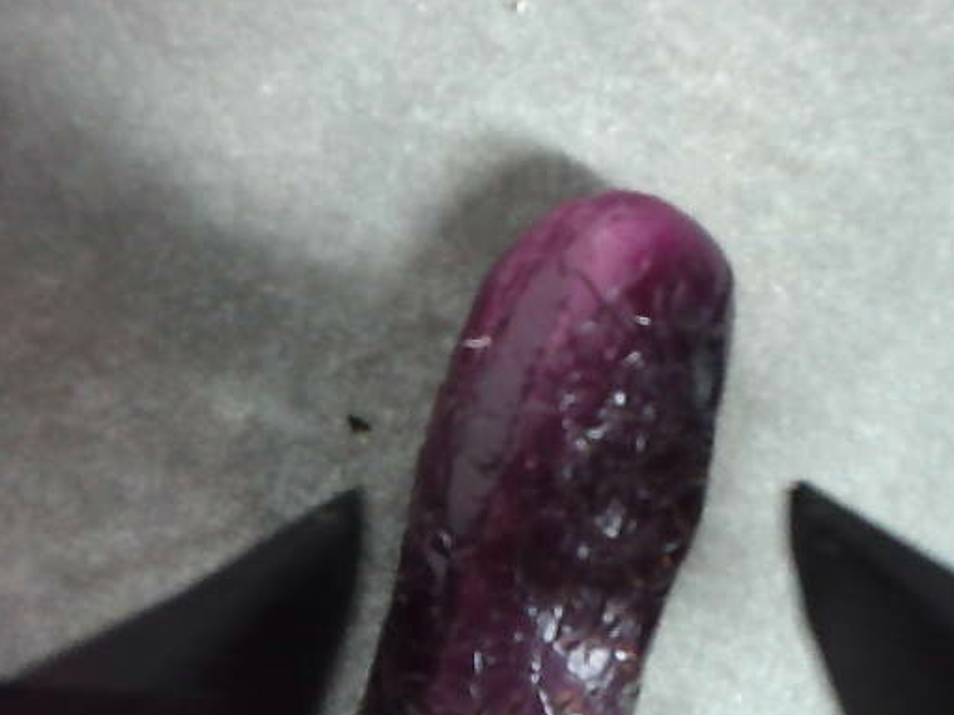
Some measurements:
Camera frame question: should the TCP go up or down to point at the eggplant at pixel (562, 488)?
Camera frame says up.
